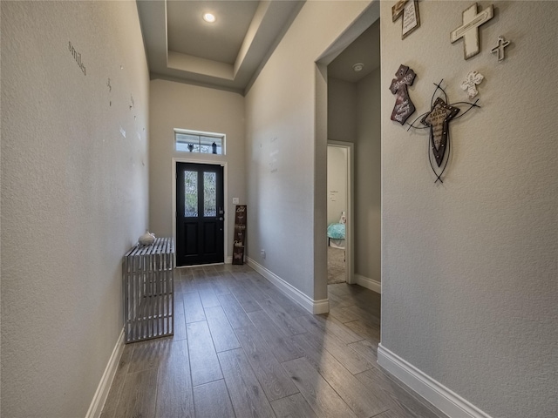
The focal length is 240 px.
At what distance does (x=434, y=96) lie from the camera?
140 cm

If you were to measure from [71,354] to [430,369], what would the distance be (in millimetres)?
1830

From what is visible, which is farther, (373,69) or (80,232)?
(373,69)

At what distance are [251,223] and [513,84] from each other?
4.02m

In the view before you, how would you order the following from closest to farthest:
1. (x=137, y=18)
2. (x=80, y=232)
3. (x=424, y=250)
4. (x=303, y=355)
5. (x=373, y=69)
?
(x=80, y=232), (x=424, y=250), (x=303, y=355), (x=137, y=18), (x=373, y=69)

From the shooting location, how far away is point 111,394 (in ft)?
4.83

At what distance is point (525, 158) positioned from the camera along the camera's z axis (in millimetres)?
1044

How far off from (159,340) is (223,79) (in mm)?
4418

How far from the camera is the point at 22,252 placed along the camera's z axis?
71cm

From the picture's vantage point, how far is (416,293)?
4.95 ft

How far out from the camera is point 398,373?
1608 millimetres

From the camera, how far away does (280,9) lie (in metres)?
2.93

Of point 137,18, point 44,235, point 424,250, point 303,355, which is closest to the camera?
point 44,235

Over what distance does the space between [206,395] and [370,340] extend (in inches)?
53.6

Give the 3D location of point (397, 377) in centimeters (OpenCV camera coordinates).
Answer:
(78, 112, 161)

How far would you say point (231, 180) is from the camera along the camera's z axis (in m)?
4.95

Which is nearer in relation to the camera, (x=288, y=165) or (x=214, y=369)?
(x=214, y=369)

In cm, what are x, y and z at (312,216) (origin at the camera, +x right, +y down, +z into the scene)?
(36, 8, 260)

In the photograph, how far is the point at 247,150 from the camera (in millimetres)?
4938

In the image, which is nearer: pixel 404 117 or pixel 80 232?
pixel 80 232

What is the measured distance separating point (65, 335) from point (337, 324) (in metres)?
2.09

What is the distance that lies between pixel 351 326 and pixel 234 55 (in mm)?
4670

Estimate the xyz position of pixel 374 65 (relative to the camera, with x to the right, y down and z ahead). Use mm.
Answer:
(1296, -1946, 3299)
